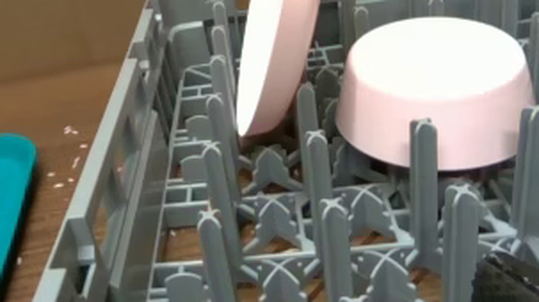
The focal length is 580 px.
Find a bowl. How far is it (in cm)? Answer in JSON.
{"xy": [434, 66], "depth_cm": 32.0}
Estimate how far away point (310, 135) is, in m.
0.279
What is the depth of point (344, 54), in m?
0.511
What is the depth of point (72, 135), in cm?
51.2
